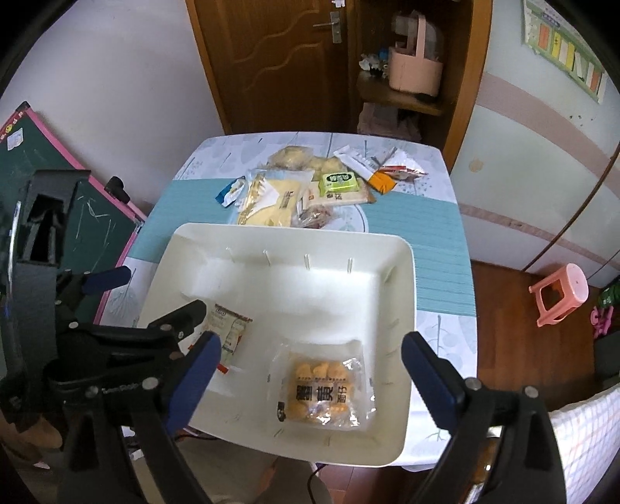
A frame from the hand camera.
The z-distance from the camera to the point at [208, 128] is 1.224 meters.
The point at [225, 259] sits 0.363 meters from the camera.
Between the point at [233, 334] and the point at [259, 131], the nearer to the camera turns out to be the point at [233, 334].
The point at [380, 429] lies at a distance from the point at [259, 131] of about 1.657 meters.
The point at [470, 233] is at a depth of 0.901 meters.
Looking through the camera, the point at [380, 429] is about 0.210 meters away.
